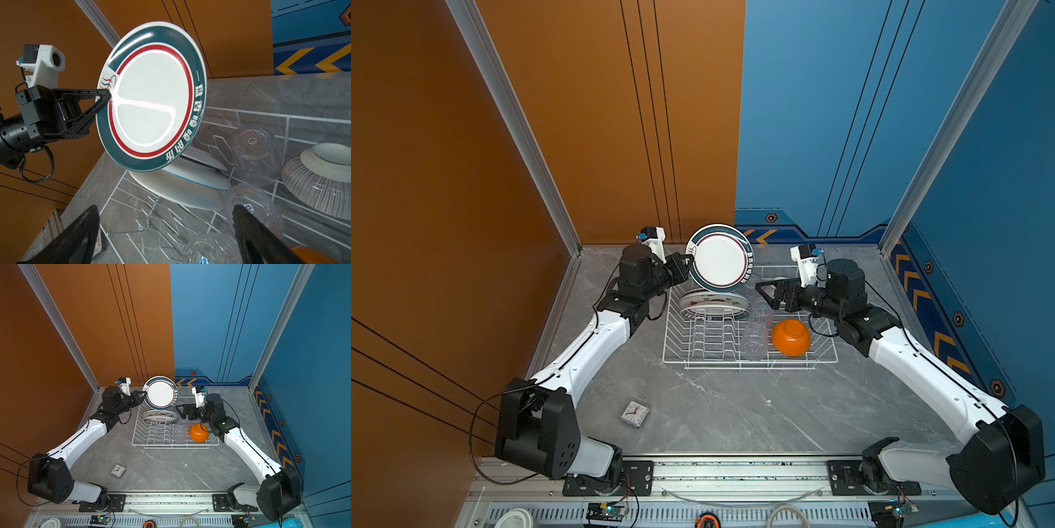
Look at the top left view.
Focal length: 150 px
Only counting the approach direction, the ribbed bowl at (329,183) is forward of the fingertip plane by 3.2 in.
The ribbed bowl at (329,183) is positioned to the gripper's right.
